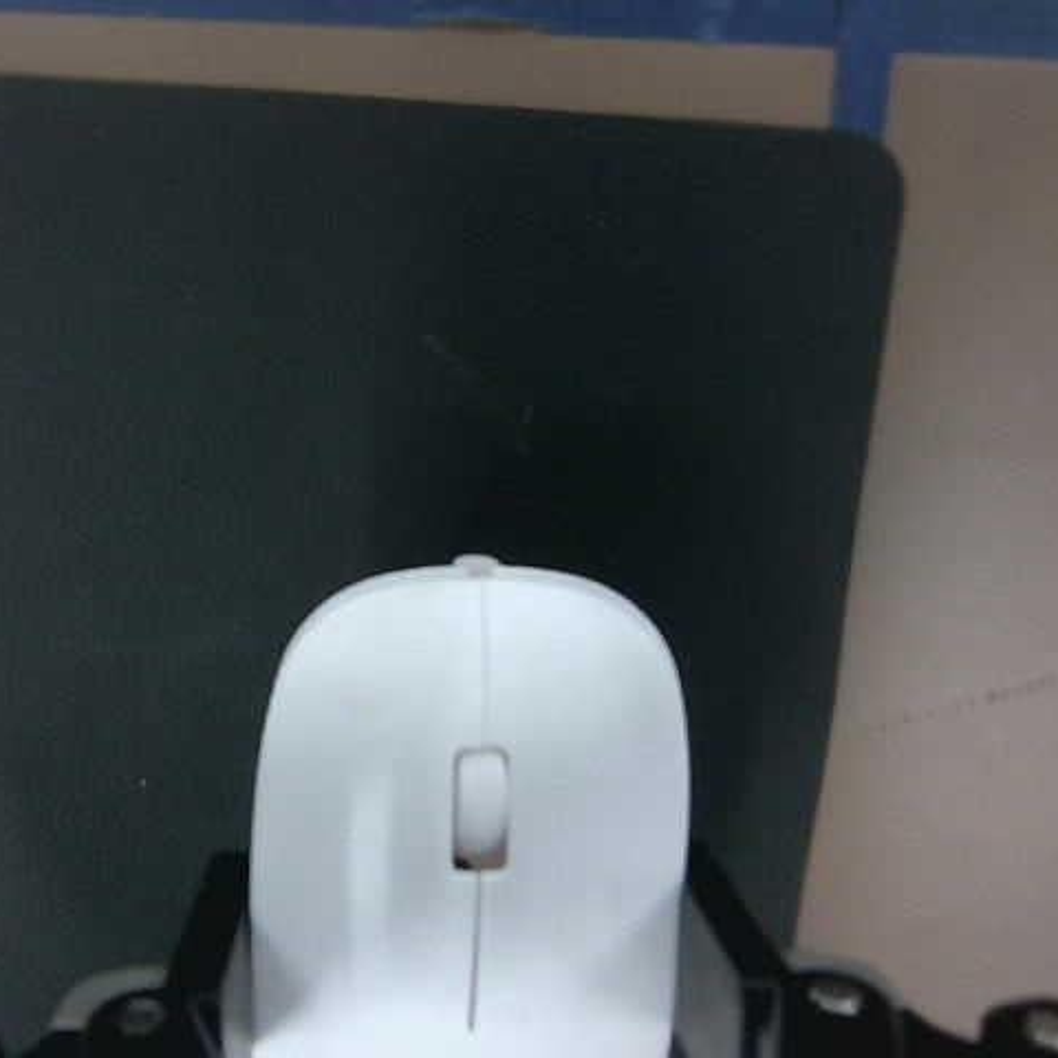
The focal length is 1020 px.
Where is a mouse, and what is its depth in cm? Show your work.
Location: (470, 803)
Edges: (254, 802), (686, 816)
Apparent span = √((686 - 254)² + (816 - 802)²) = 432 px
True span ≈ 5.6 cm
Depth = focal length × true span / apparent span = 1020 × 5.6 / 432 = 13.2 cm
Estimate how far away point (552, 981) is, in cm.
13.4
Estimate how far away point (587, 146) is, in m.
0.167
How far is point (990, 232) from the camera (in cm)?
17.5
